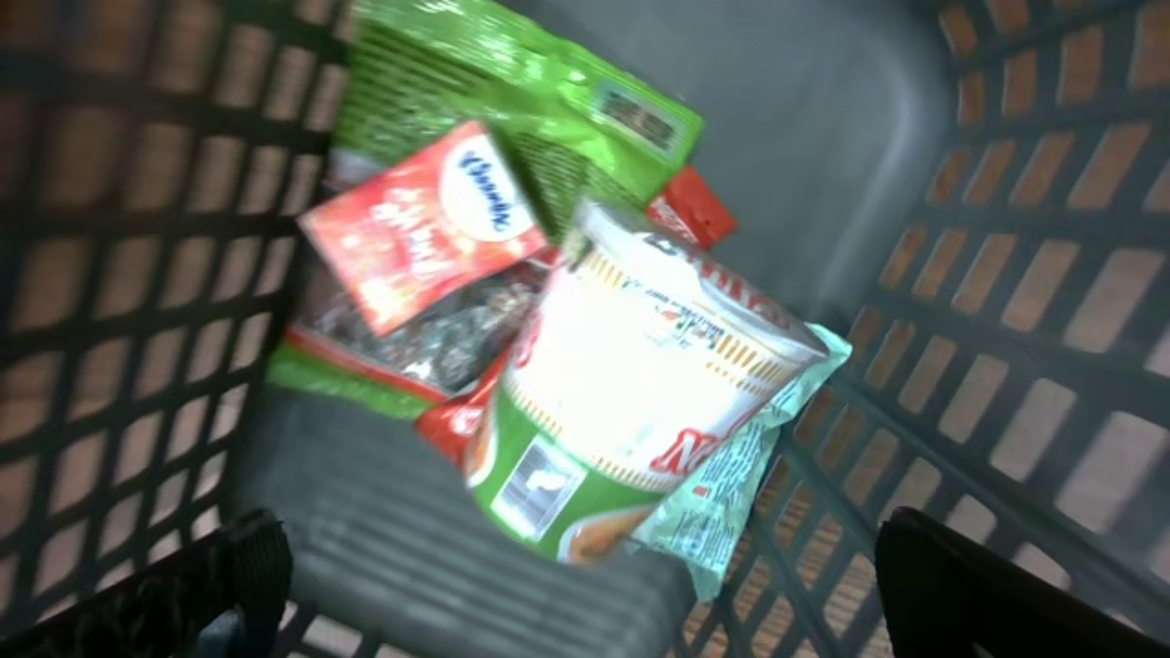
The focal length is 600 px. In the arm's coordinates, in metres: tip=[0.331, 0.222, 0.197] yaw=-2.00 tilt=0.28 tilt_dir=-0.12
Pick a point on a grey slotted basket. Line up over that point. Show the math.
Grey slotted basket: at (989, 419)
Going straight down, the gripper lands at: (607, 395)
Offset right in the image ≈ 0.109 m
Offset up in the image ≈ -0.004 m
Image right, in the arm's axes = (cos(yaw), sin(yaw)) = (cos(-2.00), sin(-2.00)) = (-0.416, -0.909)
Image up, in the arm's axes = (-sin(yaw), cos(yaw)) = (0.909, -0.416)
Move = offset right × image right + offset up × image up = 0.109 × (-0.416, -0.909) + (-0.004) × (0.909, -0.416) = (-0.049, -0.097) m
New position = tip + move = (0.331, 0.222) + (-0.049, -0.097) = (0.282, 0.125) m
Distance to move = √((-0.049)² + (-0.097)²) = 0.109 m
Lined up before the move (within 0.02 m)? 0.109 ≥ 0.02, so no
